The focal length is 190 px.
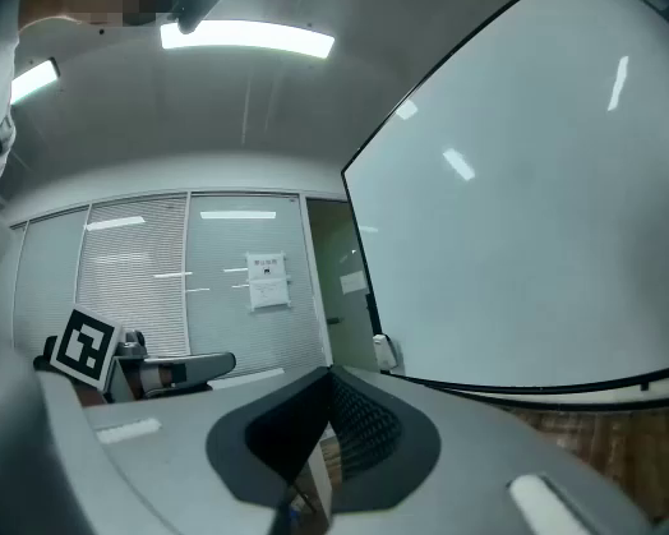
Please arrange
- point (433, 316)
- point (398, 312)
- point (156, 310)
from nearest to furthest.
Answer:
point (433, 316) < point (398, 312) < point (156, 310)

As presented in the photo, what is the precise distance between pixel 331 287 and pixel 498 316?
1.523m

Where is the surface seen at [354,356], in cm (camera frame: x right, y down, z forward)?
(18.8, 84.1, 170.5)

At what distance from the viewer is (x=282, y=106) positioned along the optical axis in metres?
1.695

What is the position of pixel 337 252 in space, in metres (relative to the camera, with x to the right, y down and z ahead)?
(0.032, -0.156, 1.949)

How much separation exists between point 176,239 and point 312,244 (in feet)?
3.907

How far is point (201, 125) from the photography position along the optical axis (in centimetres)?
154.4

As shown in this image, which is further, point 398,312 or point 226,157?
point 226,157

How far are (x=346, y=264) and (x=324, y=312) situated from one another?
0.534 metres

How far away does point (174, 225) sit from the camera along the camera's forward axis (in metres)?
1.342

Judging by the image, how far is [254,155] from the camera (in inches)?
73.12

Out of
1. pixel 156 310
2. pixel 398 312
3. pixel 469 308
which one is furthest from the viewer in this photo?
pixel 156 310

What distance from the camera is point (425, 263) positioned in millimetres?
514

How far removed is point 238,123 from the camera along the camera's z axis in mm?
1676

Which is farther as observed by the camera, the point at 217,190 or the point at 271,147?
the point at 271,147

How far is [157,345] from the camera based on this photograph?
3.463 ft

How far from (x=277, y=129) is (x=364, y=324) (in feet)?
7.777

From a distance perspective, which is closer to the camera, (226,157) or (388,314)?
(388,314)

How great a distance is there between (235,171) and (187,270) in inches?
42.43

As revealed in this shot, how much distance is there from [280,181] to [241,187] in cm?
40.0

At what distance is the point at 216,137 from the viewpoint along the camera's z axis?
1.710 meters

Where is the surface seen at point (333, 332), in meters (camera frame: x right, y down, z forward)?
(-0.006, 0.593, 1.697)

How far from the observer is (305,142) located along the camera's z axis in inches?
86.46
